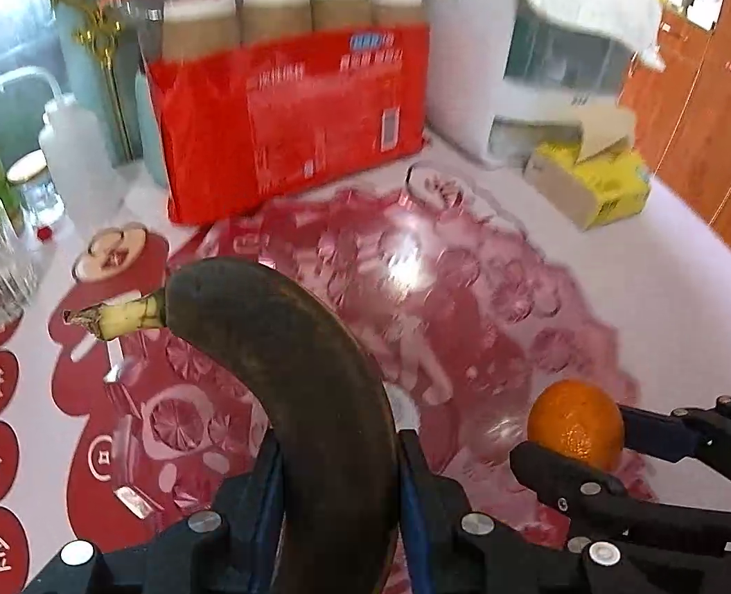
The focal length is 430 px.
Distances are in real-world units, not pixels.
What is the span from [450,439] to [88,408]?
234mm

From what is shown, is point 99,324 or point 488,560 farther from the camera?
point 99,324

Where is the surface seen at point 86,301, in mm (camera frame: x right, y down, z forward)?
(-221, -1, 288)

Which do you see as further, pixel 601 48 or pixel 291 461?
pixel 601 48

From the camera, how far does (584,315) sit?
0.772ft

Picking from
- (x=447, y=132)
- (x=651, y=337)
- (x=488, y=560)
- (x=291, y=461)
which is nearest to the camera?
(x=488, y=560)

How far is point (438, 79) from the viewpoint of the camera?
43.9cm

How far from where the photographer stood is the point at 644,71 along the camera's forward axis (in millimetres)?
1400

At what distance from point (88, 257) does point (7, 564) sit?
0.264 meters

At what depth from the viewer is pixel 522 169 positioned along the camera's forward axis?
47.1cm

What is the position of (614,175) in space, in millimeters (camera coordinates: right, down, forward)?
(273, -138, 397)

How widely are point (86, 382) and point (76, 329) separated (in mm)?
53

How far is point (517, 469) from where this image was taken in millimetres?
148

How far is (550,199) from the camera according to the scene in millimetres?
431

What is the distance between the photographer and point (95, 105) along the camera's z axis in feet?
1.273

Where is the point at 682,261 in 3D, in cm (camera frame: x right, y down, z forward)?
(38.1, -5.2, 40.6)

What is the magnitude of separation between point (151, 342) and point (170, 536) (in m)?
0.155

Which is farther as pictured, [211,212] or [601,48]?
[601,48]

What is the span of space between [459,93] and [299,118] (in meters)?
0.195

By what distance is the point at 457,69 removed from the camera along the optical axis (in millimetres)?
406

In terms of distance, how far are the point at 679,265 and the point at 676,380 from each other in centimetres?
18.1

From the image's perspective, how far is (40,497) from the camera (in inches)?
7.21

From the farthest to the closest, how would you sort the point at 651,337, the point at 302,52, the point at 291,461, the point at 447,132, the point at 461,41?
the point at 447,132 → the point at 461,41 → the point at 651,337 → the point at 302,52 → the point at 291,461
